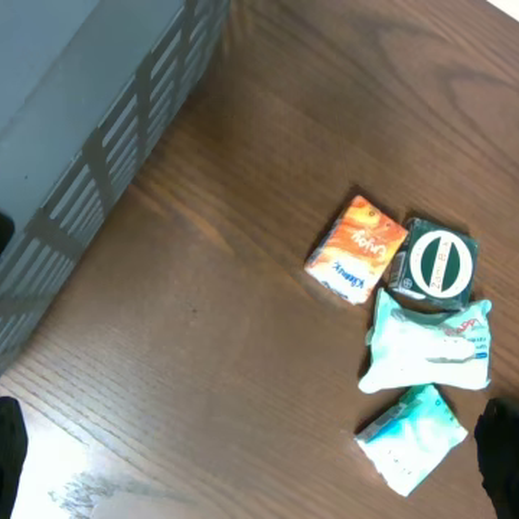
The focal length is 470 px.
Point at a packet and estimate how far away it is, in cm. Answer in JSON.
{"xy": [414, 433], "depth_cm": 35.7}
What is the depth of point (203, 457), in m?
0.360
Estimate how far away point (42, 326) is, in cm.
35.2
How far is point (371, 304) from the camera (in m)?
0.397
